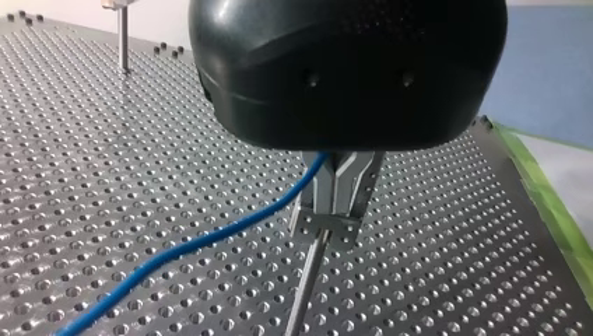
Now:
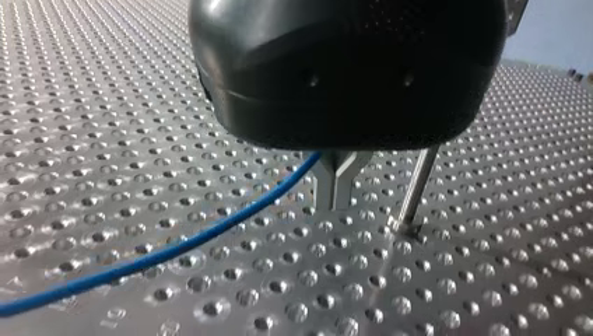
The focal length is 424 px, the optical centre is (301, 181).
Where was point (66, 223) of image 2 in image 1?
out of view
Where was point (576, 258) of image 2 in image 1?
out of view
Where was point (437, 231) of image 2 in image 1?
out of view
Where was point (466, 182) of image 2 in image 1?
[348, 294]
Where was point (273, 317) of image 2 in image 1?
out of view
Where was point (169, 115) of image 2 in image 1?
[66, 242]
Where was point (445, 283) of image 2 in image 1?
out of view
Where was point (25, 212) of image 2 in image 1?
out of view
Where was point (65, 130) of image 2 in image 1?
out of view
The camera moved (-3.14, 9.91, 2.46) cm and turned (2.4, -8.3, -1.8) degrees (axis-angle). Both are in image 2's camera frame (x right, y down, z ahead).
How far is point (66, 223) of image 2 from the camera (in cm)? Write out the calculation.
Match in image 1: out of view, so can't triangulate
Estimated depth: about 18.8 cm
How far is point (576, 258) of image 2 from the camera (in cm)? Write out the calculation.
Match in image 1: out of view, so can't triangulate
Estimated depth: about 22.6 cm
